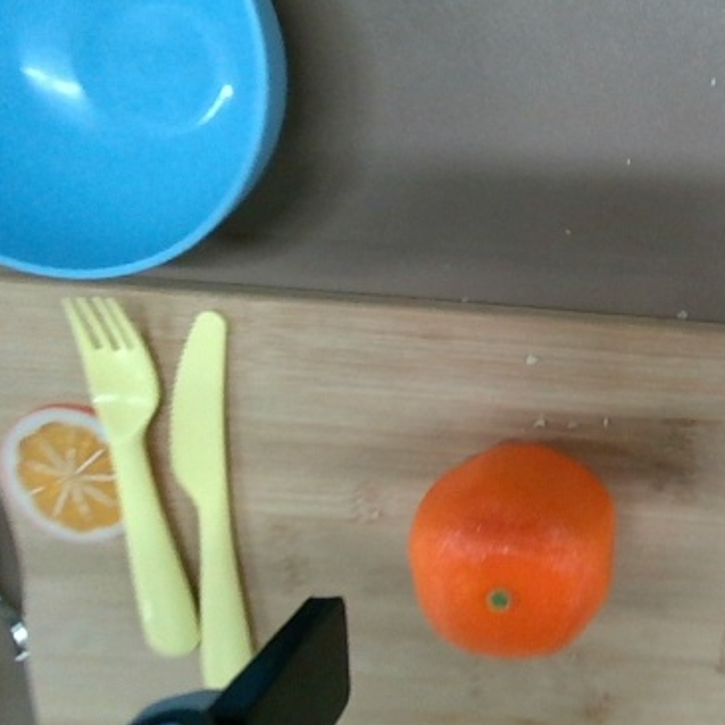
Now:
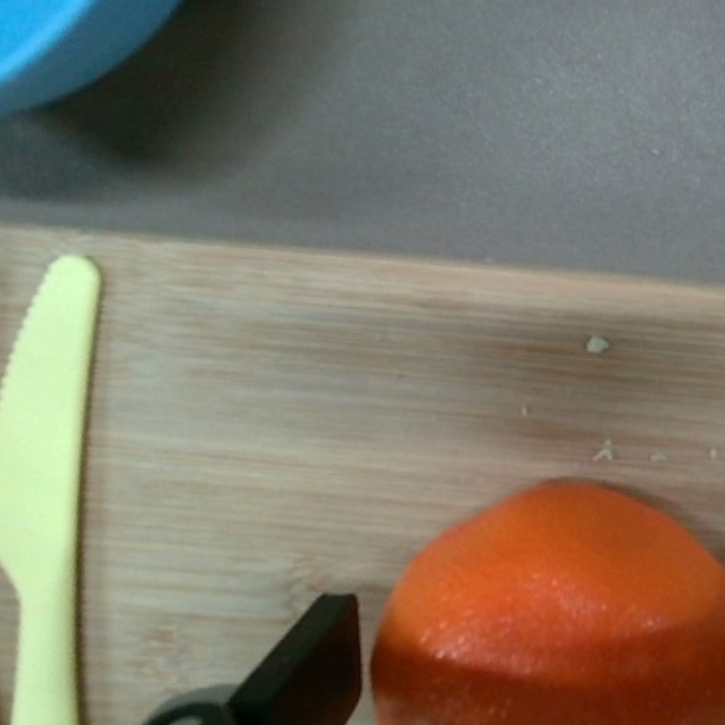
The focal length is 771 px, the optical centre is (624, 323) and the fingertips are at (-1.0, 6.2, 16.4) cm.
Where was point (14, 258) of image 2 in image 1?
[173, 312]
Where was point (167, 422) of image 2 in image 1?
[273, 407]
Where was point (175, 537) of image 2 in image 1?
[284, 473]
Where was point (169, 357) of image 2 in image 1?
[272, 369]
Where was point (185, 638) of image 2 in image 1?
[294, 530]
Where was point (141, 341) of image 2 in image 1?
[254, 360]
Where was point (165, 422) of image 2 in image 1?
[272, 407]
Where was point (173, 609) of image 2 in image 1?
[286, 513]
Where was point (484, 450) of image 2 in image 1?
[467, 421]
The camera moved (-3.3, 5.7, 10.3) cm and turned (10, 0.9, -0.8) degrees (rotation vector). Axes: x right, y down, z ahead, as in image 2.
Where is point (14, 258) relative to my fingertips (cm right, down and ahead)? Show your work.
Same point in image 1: (173, 312)
Lens distortion: small
With the camera's turn undone = (173, 312) rotated by (-10, -0.9, 0.8) degrees = (150, 442)
Shift in y = 442 - 258 = 184 px
Pixels from centre = 442 - 323 = 119 px
Depth = (focal length · move down - pixels from centre · move ahead) / shift = (771 · 5.7 - 119 · 10.3) / 184 = (4394.7 - 1225.7) / 184 = 3169 / 184 = 17.2 cm
Right of the camera ≈ -13.8 cm
Down from the camera ≈ -1.5 cm
From the fingertips = (right, down, depth) - fingertips = (-13.8, -1.5, 17.2) - (-1.0, 6.2, 16.4) = (-12.8, -7.7, 0.8) cm
Between the fingers? no
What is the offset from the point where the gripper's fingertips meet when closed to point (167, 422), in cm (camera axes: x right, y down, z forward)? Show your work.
Same point in image 1: (273, 407)
Lens distortion: small
With the camera's turn undone = (273, 407) rotated by (-10, -0.9, 0.8) degrees = (244, 543)
Shift in y = 543 - 422 = 121 px
Pixels from centre = 543 - 323 = 220 px
Depth = (focal length · move down - pixels from centre · move ahead) / shift = (771 · 5.7 - 220 · 10.3) / 121 = (4394.7 - 2266) / 121 = 2128.7 / 121 = 17.6 cm
Right of the camera = (x - centre x) · depth / focal length = (167 - 624) · 17.6 / 771 = -10.4 cm
Down from the camera = (y - centre y) · depth / focal length = (422 - 323) · 17.6 / 771 = 2.3 cm
From the fingertips = (right, down, depth) - fingertips = (-10.4, 2.3, 17.6) - (-1.0, 6.2, 16.4) = (-9.4, -3.9, 1.2) cm
Between the fingers? no
